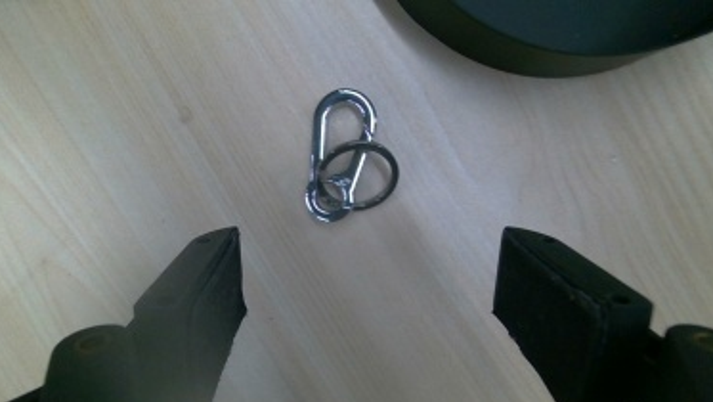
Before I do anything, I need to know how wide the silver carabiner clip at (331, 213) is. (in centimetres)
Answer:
3.1cm
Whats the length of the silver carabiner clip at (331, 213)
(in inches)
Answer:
1.7in
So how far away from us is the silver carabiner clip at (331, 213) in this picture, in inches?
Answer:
6.2in
